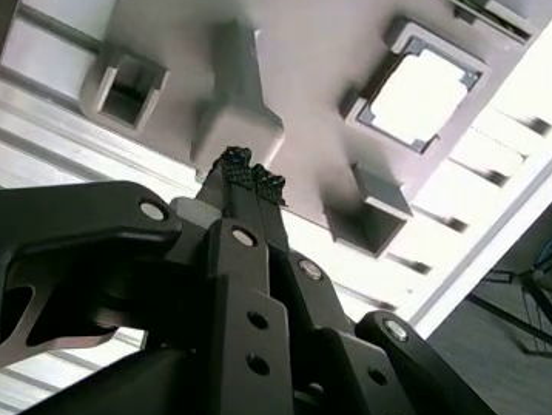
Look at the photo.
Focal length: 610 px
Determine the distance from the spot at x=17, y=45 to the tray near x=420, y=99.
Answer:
About 235 millimetres.
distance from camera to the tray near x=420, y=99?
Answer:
It's 362 millimetres away.
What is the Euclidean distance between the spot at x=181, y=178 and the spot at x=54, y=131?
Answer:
roughly 86 millimetres
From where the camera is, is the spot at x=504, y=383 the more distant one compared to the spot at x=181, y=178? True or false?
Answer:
True.
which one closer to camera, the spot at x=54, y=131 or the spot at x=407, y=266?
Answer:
It looks like the spot at x=54, y=131 is nearer.
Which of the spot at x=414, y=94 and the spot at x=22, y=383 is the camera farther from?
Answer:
The spot at x=22, y=383 lies farther out.
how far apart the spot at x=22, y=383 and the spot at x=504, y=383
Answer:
Roughly 1486 millimetres in a straight line.
